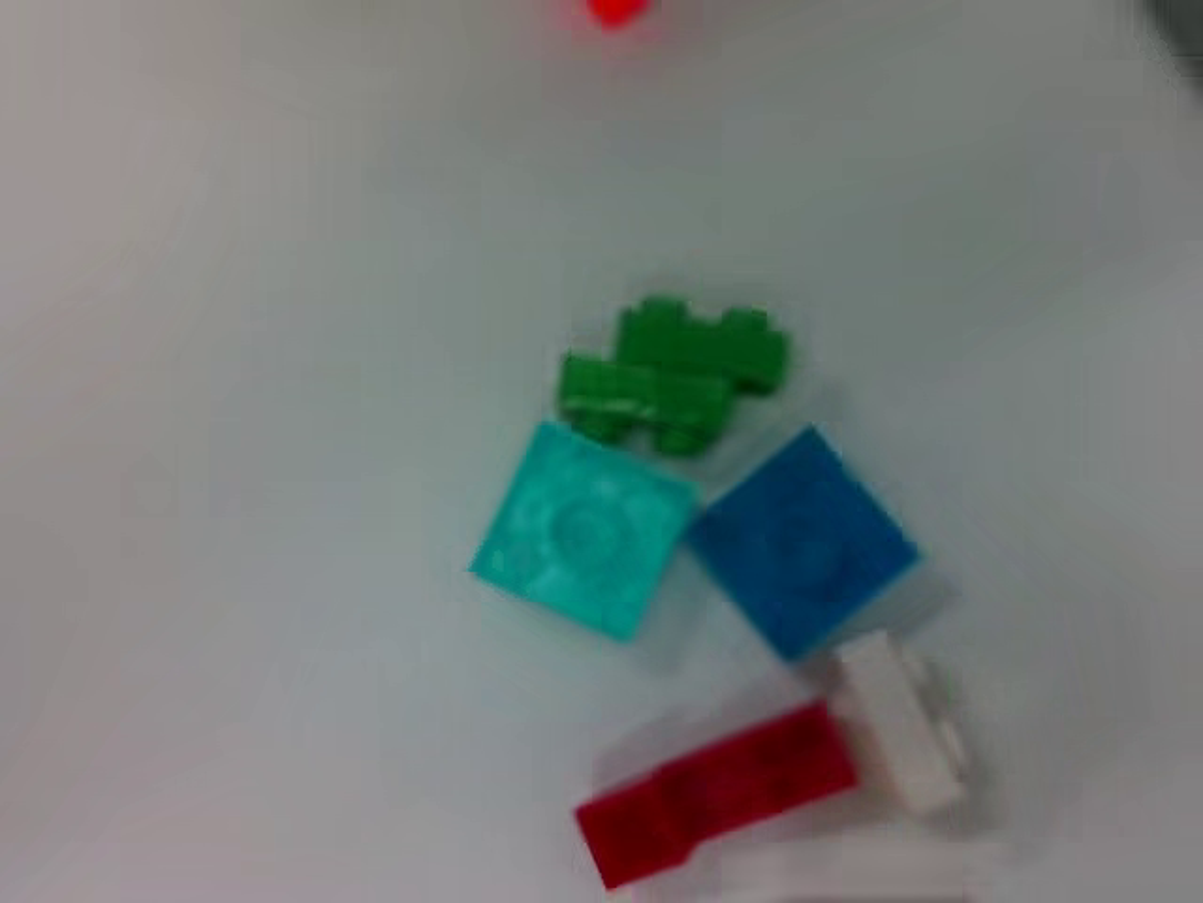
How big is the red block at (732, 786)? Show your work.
Physical span ≈ 4.7 cm
Edges: (591, 850), (840, 739)
Span in pixels = √((840 − 591)² + (850 − 739)²) = 273 px
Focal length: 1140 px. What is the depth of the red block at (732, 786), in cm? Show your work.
Distance = focal length × physical span ÷ span in pixels = 1140 × 4.7 ÷ 273 = 19.6 cm
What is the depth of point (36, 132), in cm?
22.1
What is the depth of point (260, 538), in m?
0.21
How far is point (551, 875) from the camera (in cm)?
20.6
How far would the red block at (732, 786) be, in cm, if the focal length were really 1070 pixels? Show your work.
Distance = focal length × physical span ÷ span in pixels = 1070 × 4.7 ÷ 273 = 18.4 cm
